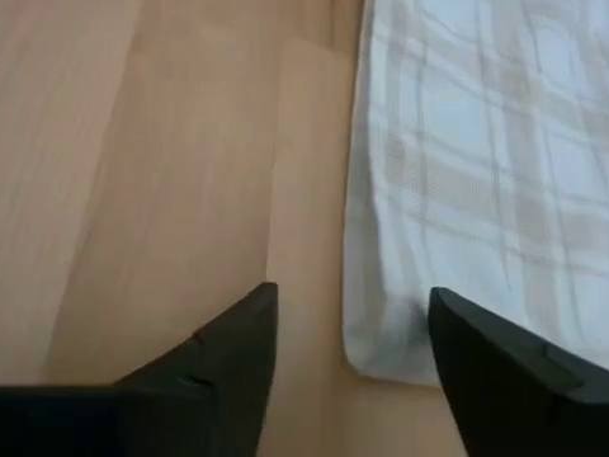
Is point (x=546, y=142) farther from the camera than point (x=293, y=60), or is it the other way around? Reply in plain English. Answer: Ranking point (x=546, y=142) and point (x=293, y=60) by depth, the farther comes out as point (x=546, y=142).
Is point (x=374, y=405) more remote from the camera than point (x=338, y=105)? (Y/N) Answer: N
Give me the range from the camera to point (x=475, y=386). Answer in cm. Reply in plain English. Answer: In camera coordinates, point (x=475, y=386) has a depth of 8.0 cm.
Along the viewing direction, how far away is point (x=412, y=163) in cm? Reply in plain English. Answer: The camera sees point (x=412, y=163) at a depth of 13.8 cm.
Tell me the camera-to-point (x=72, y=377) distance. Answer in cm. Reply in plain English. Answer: Point (x=72, y=377) is at a depth of 8.0 cm.
